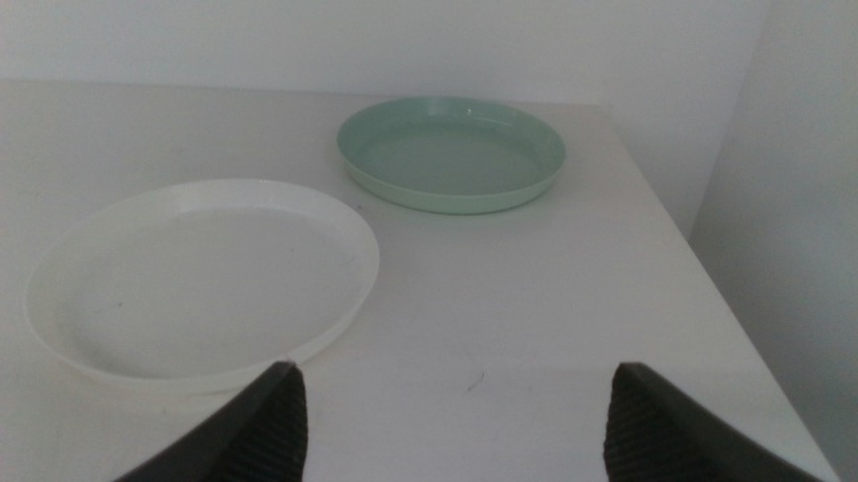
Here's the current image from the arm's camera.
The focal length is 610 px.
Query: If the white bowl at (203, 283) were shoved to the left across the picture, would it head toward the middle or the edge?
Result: the edge
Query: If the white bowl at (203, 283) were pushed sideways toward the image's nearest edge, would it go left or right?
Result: left
